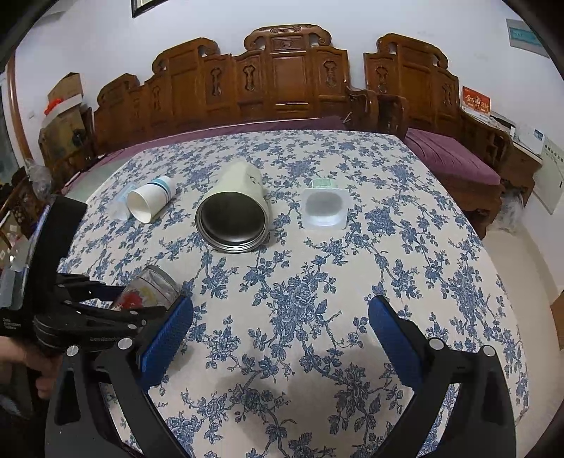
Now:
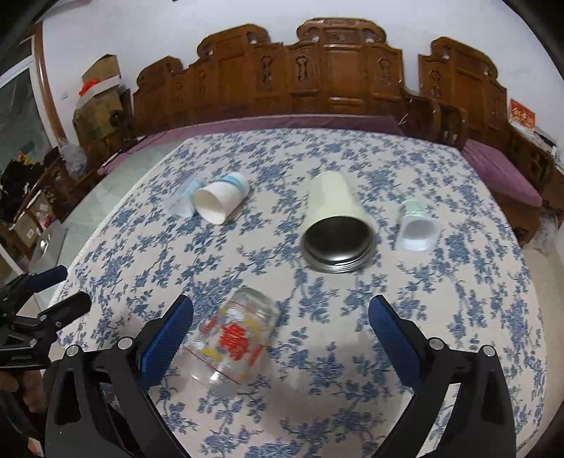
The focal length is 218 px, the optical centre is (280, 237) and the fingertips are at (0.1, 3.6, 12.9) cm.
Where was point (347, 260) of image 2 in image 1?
[248, 240]
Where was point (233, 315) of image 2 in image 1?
[135, 287]
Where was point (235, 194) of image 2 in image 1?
[161, 194]
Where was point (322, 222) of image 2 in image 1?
[209, 200]
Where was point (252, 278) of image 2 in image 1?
[166, 264]
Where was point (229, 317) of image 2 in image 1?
[129, 287]
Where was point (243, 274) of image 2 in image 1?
[160, 261]
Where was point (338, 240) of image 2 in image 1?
[235, 221]
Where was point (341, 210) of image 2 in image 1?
[228, 188]
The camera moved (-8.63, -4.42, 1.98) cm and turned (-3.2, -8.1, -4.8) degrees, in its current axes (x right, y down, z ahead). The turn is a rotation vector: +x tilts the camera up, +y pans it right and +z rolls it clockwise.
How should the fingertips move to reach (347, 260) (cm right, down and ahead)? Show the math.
In image 1: (248, 240)
Lens distortion: small
With the camera's turn undone = (248, 240) rotated by (3.2, 8.1, 4.8) degrees = (279, 226)
Disparity in x = 279 - 347 = -68 px
Pixels from centre = 279 - 280 = -1 px
Depth = (focal length * move right - pixels from centre * move ahead) / disparity = (218 * (-8.63) - (-1) * 1.98) / (-68) = (-1881.34 - (-1.98)) / (-68) = -1879.36 / (-68) = 27.6 cm
Right of the camera ≈ 8.7 cm
Down from the camera ≈ 3.0 cm
Offset = (right, down, depth) - fingertips = (8.7, 3.0, 27.6) - (0.1, 3.6, 12.9) = (8.6, -0.6, 14.7) cm
Between the fingers? no
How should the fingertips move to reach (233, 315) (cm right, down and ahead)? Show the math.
In image 1: (135, 287)
Lens distortion: too large to triangulate
Estimated depth ≈ 18.7 cm
Right of the camera ≈ -4.3 cm
Down from the camera ≈ 7.2 cm
Offset = (right, down, depth) - fingertips = (-4.3, 7.2, 18.7) - (0.1, 3.6, 12.9) = (-4.4, 3.6, 5.8) cm
Between the fingers? no
